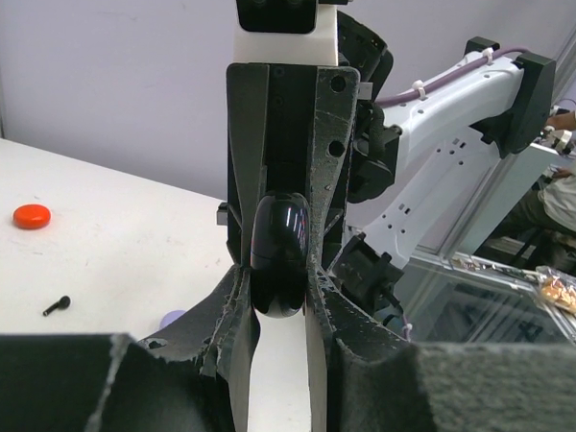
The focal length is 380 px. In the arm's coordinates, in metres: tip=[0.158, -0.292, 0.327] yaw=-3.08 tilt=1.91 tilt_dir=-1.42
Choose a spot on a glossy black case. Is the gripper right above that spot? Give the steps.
Glossy black case: at (279, 245)
Spot straight below the gripper: (280, 272)
Offset right in the picture ≈ -0.006 m
Offset up in the picture ≈ -0.014 m, after correcting for the viewing angle (in raw pixels, the point is above the landing spot)
Picture right, in the arm's axes = (cos(yaw), sin(yaw)) = (cos(-3.08), sin(-3.08)) = (-0.998, -0.062)
Picture up, in the arm's axes = (-sin(yaw), cos(yaw)) = (0.062, -0.998)
Move = offset right × picture right + offset up × picture up = -0.006 × (-0.998, -0.062) + (-0.014) × (0.062, -0.998) = (0.005, 0.014) m
Goal = tip + move = (0.158, -0.292) + (0.005, 0.014) = (0.163, -0.278) m
Distance to move = √(0.005² + 0.014²) = 0.015 m
Lined up (within 0.02 m)? 0.015 < 0.02, so yes
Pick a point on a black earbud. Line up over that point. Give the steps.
Black earbud: at (57, 304)
Spot straight below the gripper: (280, 272)
Offset right in the picture ≈ -0.221 m
Offset up in the picture ≈ 0.230 m, after correcting for the viewing angle (in raw pixels, the point is below the landing spot)
Picture right, in the arm's axes = (cos(yaw), sin(yaw)) = (cos(-3.08), sin(-3.08)) = (-0.998, -0.062)
Picture up, in the arm's axes = (-sin(yaw), cos(yaw)) = (0.062, -0.998)
Move = offset right × picture right + offset up × picture up = -0.221 × (-0.998, -0.062) + 0.230 × (0.062, -0.998) = (0.235, -0.216) m
Goal = tip + move = (0.158, -0.292) + (0.235, -0.216) = (0.393, -0.508) m
Distance to move = √(0.235² + (-0.216)²) = 0.319 m
Lined up to begin with (within 0.02 m)? 0.319 ≥ 0.02, so no
